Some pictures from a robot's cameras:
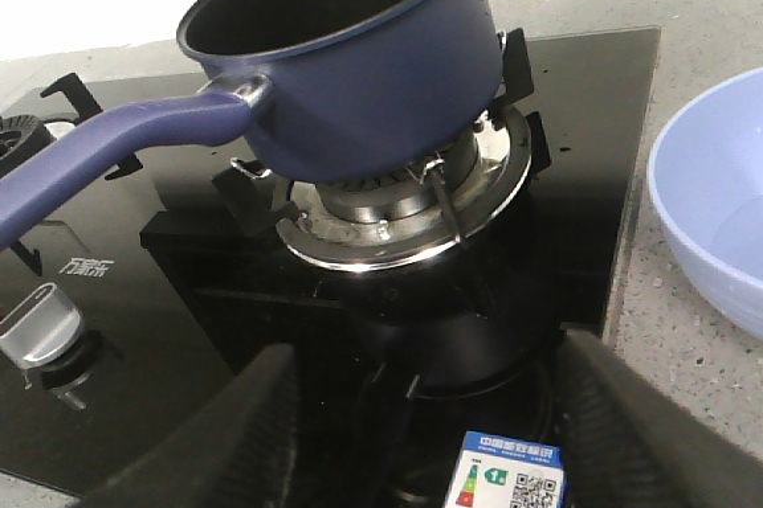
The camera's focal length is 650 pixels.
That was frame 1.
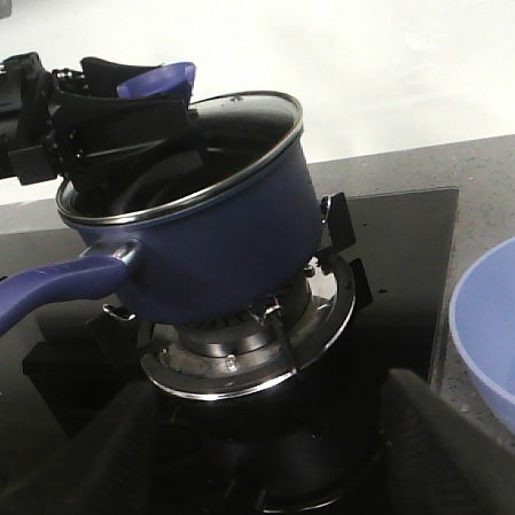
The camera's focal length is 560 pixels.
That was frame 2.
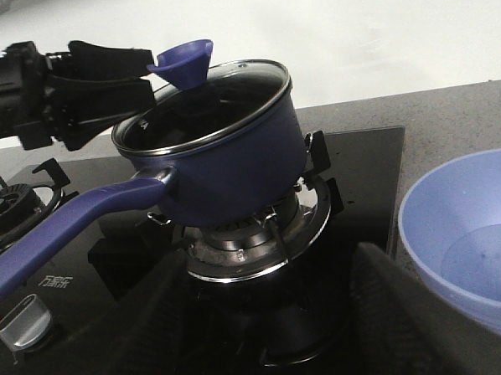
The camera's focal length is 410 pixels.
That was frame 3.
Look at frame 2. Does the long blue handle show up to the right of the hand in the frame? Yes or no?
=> No
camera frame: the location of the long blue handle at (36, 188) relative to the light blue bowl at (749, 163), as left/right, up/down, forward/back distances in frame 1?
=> Left: 10.5 inches, then down: 0.6 inches, then back: 4.2 inches
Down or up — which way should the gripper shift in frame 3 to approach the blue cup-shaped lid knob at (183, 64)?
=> Up
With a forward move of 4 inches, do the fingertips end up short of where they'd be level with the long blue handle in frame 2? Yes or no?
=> Yes
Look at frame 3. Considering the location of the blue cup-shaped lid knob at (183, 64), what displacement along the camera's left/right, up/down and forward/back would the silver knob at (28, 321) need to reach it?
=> Right: 6.2 inches, then up: 9.4 inches, then back: 1.7 inches
